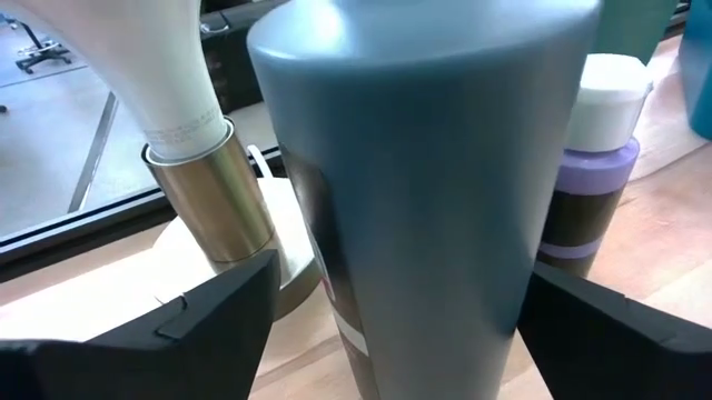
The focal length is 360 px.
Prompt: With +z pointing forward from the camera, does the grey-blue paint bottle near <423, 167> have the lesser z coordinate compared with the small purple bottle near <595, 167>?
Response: yes

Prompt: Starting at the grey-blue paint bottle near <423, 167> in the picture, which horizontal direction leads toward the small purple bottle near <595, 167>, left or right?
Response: right

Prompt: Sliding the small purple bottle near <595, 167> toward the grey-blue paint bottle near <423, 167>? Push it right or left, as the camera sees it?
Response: left

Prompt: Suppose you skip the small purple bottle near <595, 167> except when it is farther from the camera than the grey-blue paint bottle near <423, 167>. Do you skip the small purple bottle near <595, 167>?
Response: no

